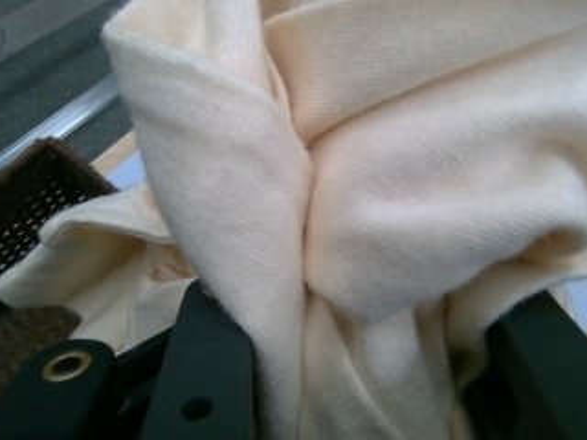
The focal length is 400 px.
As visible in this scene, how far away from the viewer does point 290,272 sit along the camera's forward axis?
0.227 feet

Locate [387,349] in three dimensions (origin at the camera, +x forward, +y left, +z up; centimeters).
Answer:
(6.7, -1.6, -2.2)

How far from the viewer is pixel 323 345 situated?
0.232 feet

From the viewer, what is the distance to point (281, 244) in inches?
2.68

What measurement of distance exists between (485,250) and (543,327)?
18 millimetres

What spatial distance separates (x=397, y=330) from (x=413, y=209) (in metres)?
0.02

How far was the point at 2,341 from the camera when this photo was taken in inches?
14.44

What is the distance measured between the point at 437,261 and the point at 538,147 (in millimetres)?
23

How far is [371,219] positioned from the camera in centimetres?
6.3

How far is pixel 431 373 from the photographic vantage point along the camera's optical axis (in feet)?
0.23

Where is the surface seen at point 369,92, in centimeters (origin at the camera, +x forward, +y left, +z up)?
(6.5, -1.3, 2.1)

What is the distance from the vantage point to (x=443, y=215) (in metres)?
0.06

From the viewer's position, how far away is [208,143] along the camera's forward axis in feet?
0.21

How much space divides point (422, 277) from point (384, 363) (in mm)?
17
